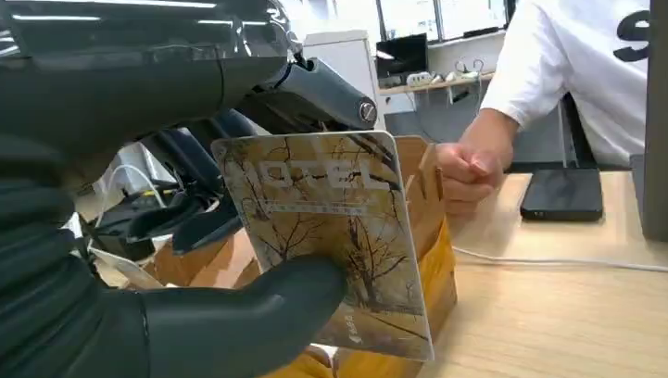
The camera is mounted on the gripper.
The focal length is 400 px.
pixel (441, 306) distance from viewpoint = 289 mm
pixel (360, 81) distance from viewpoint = 631 mm
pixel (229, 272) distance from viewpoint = 354 mm
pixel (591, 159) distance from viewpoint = 731 mm
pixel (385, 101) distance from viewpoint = 2956 mm
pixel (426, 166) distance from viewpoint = 272 mm
